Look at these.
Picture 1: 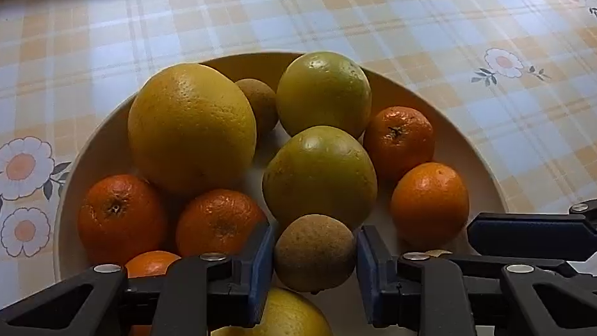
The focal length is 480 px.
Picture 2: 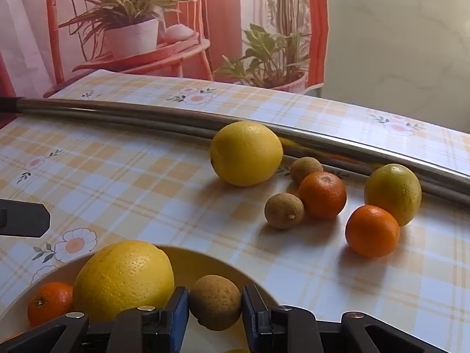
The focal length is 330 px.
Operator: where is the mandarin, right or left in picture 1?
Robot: right
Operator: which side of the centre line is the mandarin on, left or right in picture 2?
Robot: left
